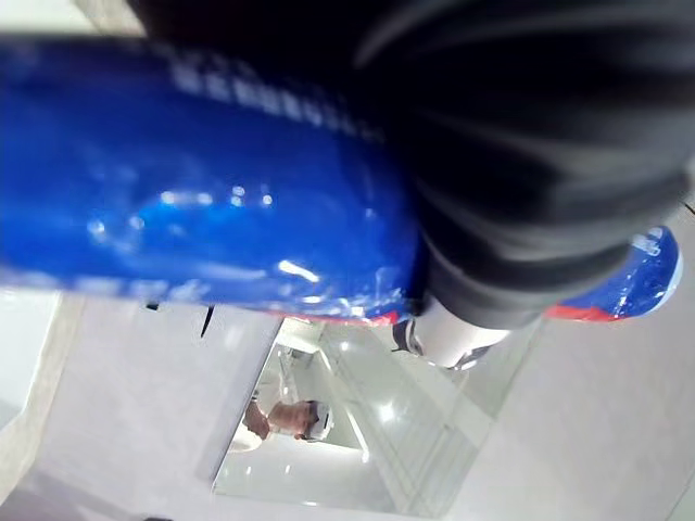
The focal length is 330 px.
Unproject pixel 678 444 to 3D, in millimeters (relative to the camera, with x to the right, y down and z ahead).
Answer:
(1076, 566, 1117)

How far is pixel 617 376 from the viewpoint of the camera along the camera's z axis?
95.7cm

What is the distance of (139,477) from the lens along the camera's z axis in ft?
1.898

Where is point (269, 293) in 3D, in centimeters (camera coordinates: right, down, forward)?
(-2.3, 0.5, 8.6)

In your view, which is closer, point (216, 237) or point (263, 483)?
point (216, 237)

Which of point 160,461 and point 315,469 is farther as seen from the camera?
point 315,469

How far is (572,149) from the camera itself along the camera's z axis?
0.189ft

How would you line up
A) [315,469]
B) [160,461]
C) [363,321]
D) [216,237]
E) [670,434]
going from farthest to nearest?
[670,434]
[315,469]
[160,461]
[363,321]
[216,237]

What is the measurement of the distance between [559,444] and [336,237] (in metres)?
1.150

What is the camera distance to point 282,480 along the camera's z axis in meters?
0.704

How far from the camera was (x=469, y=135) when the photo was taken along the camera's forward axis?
0.065 meters

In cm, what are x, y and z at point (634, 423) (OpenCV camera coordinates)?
(85.3, 45.6, 103.2)

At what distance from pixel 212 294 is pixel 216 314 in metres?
0.515

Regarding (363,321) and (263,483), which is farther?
(263,483)

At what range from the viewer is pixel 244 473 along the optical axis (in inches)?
26.13

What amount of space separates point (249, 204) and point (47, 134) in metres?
0.029

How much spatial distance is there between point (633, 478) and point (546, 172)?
151.2cm

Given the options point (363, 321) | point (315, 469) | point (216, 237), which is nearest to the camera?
point (216, 237)

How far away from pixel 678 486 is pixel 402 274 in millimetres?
1690

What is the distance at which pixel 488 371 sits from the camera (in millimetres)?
827

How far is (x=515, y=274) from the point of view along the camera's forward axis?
81mm

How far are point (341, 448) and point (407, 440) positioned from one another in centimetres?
16.8

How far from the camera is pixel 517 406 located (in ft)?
2.849
